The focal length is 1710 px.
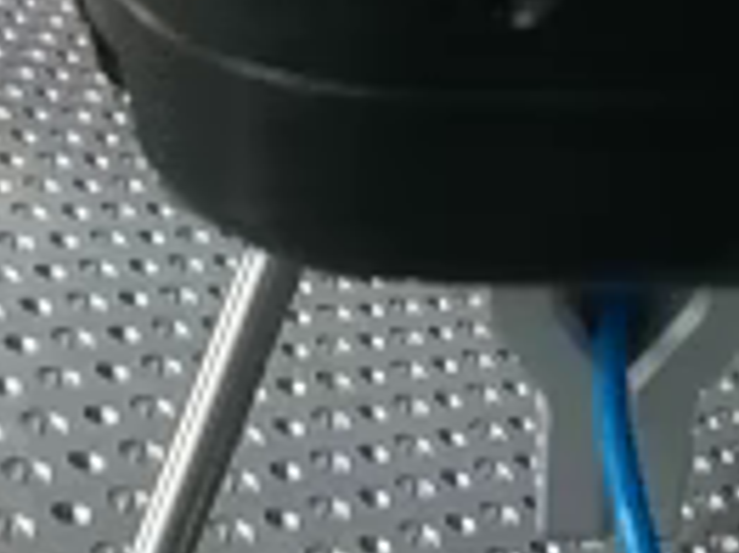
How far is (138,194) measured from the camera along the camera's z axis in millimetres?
474

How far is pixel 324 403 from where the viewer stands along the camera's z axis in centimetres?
39.7

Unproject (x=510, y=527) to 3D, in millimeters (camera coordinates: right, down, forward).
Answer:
(31, 55, 375)

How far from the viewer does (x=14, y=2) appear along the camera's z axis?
1.919 feet

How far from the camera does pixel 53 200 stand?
44.8 cm

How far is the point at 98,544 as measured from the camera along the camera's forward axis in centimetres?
31.5

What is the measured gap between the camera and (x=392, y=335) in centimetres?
44.6

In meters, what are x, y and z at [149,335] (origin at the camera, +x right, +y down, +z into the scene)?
(-0.050, 0.014, 0.397)

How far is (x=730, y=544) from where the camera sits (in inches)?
16.11

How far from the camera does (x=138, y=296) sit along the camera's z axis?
416 mm

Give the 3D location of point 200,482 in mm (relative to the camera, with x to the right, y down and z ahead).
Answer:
(-21, 25, 211)

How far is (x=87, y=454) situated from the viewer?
13.46 inches
